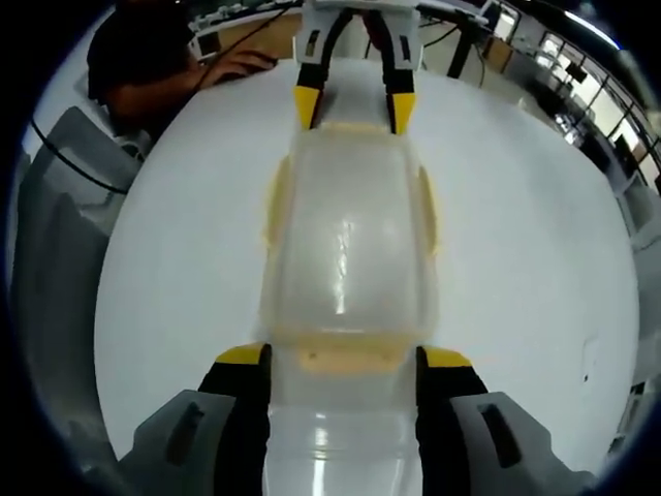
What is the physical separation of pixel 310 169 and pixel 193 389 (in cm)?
19.3

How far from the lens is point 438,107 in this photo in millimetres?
216

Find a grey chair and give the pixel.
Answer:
(62, 238)

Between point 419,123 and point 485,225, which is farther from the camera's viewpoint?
point 419,123

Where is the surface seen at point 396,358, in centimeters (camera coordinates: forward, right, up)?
(12.2, 3.5, -6.6)

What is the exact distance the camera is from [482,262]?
0.476 ft

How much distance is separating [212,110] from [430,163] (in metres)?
0.275

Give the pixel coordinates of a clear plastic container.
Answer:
[346,238]

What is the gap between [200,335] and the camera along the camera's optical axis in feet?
0.398

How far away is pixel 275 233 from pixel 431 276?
0.112m

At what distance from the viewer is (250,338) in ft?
0.405

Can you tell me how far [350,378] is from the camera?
11.7 centimetres

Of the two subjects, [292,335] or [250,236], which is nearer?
[292,335]

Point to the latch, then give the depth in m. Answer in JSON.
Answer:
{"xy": [346, 362], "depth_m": 0.121}

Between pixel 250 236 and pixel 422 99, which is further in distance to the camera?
pixel 422 99

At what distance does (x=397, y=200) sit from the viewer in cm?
16.0

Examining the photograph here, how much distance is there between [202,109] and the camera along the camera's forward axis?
0.212 meters

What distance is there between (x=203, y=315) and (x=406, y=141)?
0.227 meters

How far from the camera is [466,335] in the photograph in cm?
12.6

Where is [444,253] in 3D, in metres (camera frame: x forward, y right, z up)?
(0.147, 0.076, -0.002)
